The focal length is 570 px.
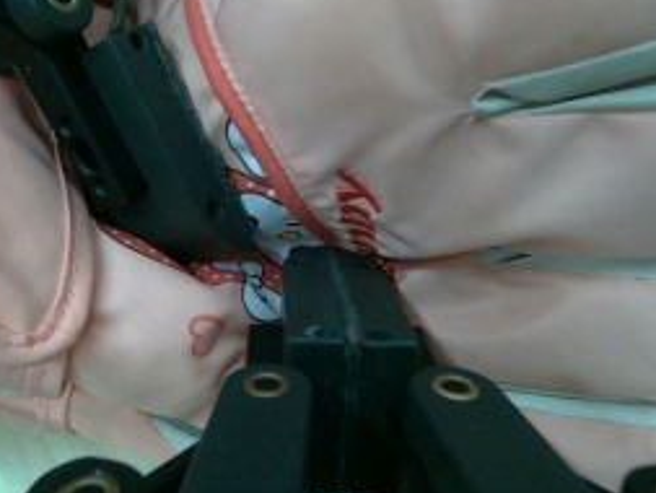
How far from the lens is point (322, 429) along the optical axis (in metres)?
0.077

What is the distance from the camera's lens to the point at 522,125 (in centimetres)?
8.5

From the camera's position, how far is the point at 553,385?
9.7 cm

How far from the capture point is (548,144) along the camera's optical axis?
0.281 feet

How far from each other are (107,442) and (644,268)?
0.098m

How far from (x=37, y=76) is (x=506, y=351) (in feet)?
0.267

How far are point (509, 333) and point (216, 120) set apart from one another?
0.209 ft

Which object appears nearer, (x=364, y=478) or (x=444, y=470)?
(x=444, y=470)

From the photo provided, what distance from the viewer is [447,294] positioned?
0.329 feet

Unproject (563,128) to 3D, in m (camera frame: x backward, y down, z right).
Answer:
(-0.085, -0.017, 0.034)

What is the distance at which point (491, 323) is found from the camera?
0.097m

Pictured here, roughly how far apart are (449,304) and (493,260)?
1.1 centimetres

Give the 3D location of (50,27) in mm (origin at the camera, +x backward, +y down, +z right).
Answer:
(-74, -30, -38)

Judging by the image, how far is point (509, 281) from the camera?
0.327 ft

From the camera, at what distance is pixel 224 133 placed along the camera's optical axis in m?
0.106

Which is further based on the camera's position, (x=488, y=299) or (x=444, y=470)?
(x=488, y=299)

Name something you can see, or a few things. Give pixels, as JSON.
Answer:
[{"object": "printed cloth", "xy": [242, 291]}]
